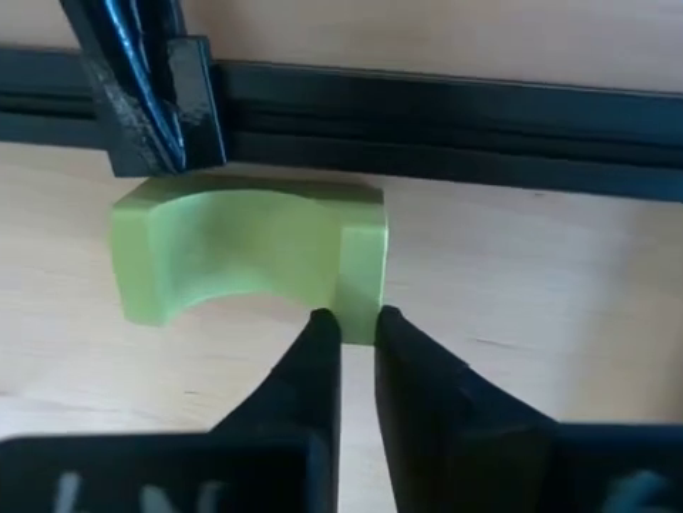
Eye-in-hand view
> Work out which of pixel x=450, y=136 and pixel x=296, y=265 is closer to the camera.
Pixel x=450, y=136
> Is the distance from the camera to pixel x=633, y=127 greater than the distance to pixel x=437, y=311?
No
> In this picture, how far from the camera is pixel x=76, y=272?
5.0in
